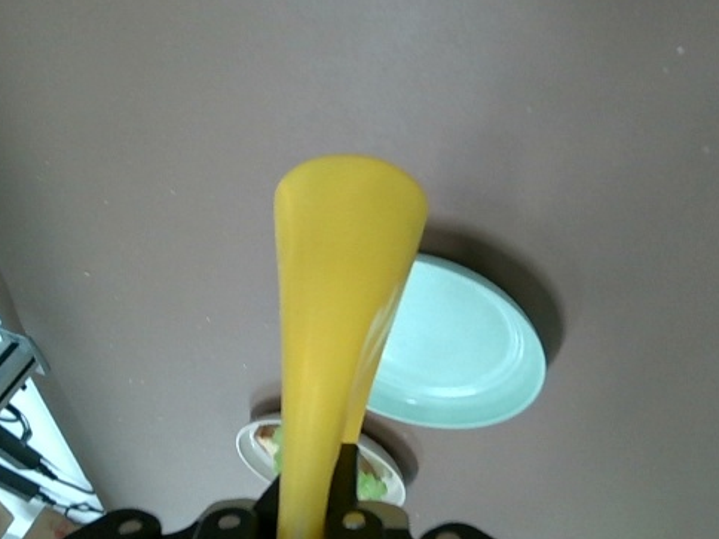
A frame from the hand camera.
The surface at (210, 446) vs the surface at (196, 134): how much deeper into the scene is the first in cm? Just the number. 35.7
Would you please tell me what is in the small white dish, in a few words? Green and brownish food
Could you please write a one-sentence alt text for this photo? A yellow gripper reaches over a grey surface holding a pale turquoise plate and a small white dish of food.
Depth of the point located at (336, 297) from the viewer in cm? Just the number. 13.1
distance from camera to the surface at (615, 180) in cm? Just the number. 31.8
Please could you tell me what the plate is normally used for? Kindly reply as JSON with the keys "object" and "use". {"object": "plate", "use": "serving or holding food"}
